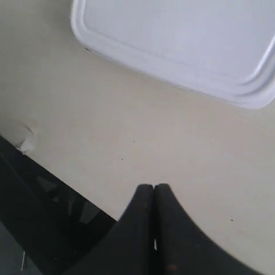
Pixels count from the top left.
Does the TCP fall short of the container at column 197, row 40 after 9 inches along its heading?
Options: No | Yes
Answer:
No
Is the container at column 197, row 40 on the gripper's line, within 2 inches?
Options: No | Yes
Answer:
No
